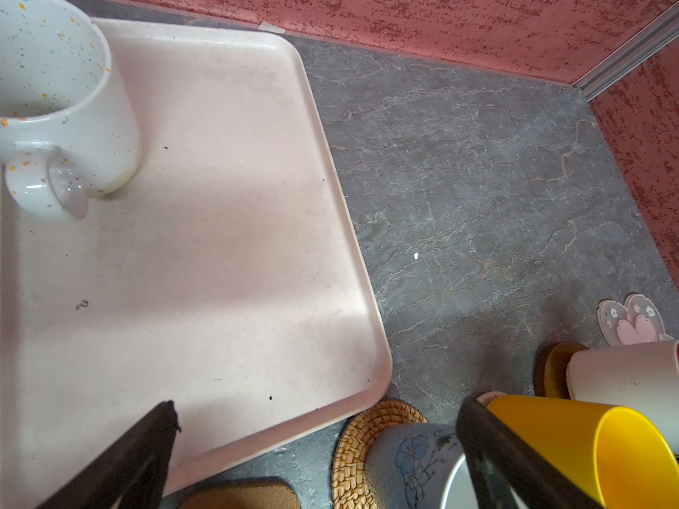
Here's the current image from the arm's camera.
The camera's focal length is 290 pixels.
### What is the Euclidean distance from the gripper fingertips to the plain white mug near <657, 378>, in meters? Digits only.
0.308

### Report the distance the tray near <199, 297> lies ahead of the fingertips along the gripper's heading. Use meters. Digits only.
0.134

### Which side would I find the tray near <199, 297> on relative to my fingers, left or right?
left

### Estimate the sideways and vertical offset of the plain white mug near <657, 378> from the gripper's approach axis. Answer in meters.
0.275 right; 0.100 down

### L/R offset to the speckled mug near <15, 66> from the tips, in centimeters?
19.9 left

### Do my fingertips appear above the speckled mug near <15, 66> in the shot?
no

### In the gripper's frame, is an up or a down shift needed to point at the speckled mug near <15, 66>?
up

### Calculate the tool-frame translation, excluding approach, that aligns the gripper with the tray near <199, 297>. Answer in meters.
0.093 left; 0.049 down

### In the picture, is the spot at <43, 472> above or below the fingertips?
below

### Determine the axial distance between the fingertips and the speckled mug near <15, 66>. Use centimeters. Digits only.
16.5

